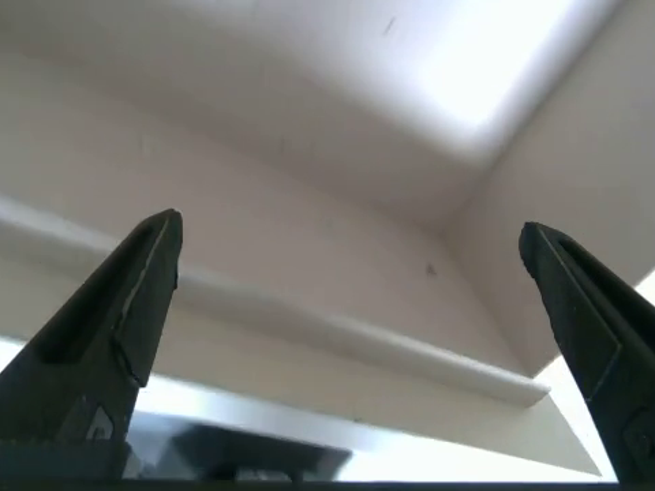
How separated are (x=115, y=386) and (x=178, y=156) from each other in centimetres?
15.5

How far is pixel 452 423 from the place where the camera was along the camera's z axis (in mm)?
194

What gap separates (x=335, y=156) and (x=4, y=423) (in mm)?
221

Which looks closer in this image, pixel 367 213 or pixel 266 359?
pixel 266 359

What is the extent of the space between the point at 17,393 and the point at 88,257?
0.096m

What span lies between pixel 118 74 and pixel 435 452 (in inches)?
9.12

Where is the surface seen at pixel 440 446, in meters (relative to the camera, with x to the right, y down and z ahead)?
(0.047, 0.083, 0.185)

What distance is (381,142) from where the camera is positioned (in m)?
0.266

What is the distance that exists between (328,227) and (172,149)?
8.8 centimetres

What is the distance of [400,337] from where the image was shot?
0.200 m

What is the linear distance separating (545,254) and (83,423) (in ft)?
0.353

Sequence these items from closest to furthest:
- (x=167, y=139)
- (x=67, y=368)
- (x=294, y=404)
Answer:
(x=67, y=368) → (x=294, y=404) → (x=167, y=139)

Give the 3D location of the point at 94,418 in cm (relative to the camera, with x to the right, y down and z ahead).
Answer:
(-4.0, 3.0, 7.6)

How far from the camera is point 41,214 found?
15.1 centimetres

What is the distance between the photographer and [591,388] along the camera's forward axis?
3.77 inches

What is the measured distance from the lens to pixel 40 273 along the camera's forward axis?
15.0 cm

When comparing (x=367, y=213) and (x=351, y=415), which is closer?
(x=351, y=415)

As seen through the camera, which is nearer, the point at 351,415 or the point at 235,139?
the point at 351,415

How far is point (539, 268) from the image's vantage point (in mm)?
117

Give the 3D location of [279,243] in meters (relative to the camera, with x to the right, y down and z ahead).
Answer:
(-0.023, -0.001, 0.208)

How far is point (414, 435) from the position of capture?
178mm

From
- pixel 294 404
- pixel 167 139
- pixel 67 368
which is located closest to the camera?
pixel 67 368

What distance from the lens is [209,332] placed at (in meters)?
0.166
